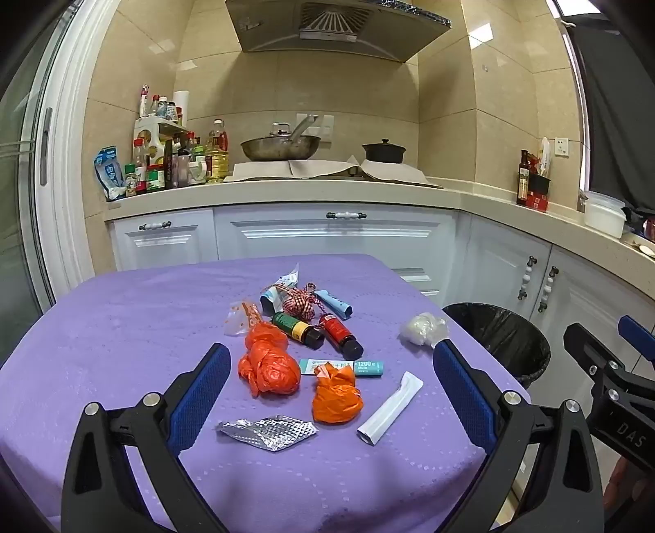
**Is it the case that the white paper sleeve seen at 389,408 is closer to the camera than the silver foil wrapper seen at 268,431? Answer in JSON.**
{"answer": false}

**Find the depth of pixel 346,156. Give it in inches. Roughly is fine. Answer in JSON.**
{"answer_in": 47}

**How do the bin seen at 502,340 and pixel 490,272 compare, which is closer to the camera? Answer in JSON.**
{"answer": "bin seen at 502,340"}

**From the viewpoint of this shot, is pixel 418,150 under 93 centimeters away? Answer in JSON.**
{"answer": false}

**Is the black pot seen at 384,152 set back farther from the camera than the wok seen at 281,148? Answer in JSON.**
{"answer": true}

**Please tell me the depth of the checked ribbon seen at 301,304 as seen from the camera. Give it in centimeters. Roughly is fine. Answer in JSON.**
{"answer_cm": 32}

